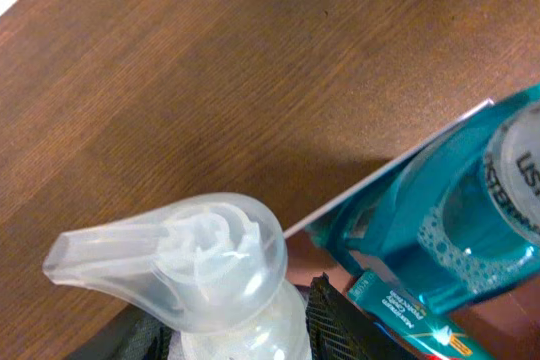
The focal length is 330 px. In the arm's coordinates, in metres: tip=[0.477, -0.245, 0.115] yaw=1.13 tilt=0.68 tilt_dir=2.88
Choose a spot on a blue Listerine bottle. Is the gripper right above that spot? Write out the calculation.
Blue Listerine bottle: pixel (457, 228)
Spot straight below the gripper: (265, 270)
Gap right in the picture ≈ 0.053 m
Gap up in the picture ≈ 0.018 m
Picture right, in the arm's axes = (cos(yaw), sin(yaw)) = (cos(1.13), sin(1.13)) = (0.427, 0.904)
Picture up, in the arm's axes = (-sin(yaw), cos(yaw)) = (-0.904, 0.427)
Move = gap right · picture right + gap up · picture up = 0.053 · (0.427, 0.904) + 0.018 · (-0.904, 0.427) = (0.006, 0.056) m
New position = tip + move = (0.477, -0.245) + (0.006, 0.056) = (0.483, -0.189) m
Length of the move = √(0.006² + 0.056²) = 0.056 m
Lined up (within 0.02 m)? 0.056 ≥ 0.02, so no
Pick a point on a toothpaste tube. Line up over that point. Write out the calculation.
Toothpaste tube: pixel (431, 333)
Spot straight below the gripper: (265, 270)
Gap right in the picture ≈ 0.092 m
Gap up in the picture ≈ -0.031 m
Picture right, in the arm's axes = (cos(yaw), sin(yaw)) = (cos(1.13), sin(1.13)) = (0.427, 0.904)
Picture up, in the arm's axes = (-sin(yaw), cos(yaw)) = (-0.904, 0.427)
Move = gap right · picture right + gap up · picture up = 0.092 · (0.427, 0.904) + (-0.031) · (-0.904, 0.427) = (0.067, 0.070) m
New position = tip + move = (0.477, -0.245) + (0.067, 0.070) = (0.544, -0.175) m
Length of the move = √(0.067² + 0.070²) = 0.097 m
Already lined up (within 0.02 m)? 0.097 ≥ 0.02, so no
